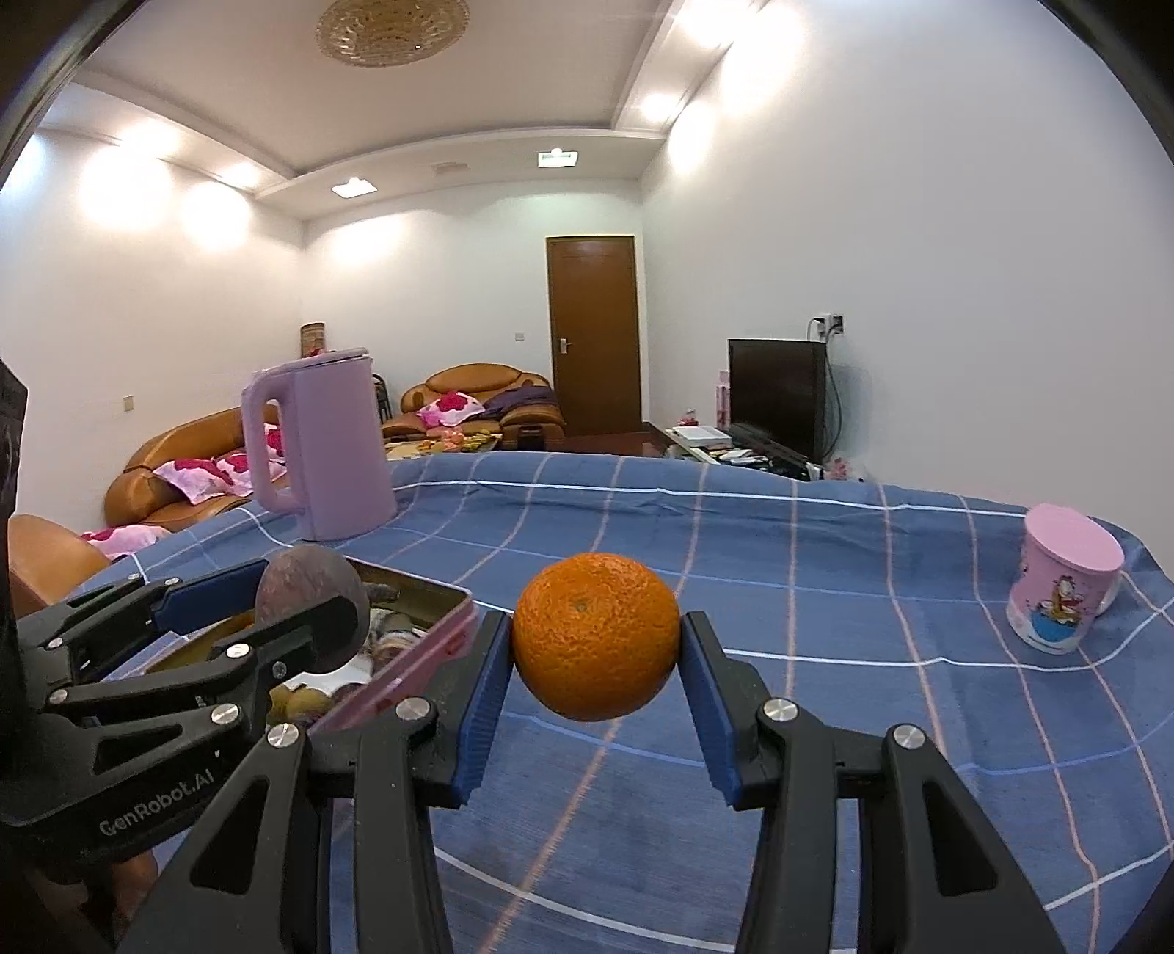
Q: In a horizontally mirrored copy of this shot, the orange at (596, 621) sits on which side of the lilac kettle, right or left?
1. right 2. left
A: 2
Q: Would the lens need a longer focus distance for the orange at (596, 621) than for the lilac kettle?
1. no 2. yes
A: 1
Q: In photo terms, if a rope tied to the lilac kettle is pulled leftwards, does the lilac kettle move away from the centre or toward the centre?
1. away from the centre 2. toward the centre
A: 1
